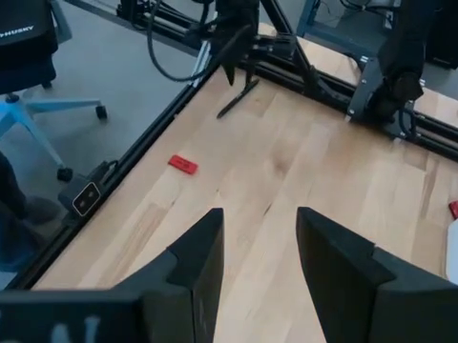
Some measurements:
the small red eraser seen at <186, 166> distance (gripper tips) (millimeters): 439
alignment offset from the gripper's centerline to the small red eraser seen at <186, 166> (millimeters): left: 98, then down: 126
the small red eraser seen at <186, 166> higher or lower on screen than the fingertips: higher
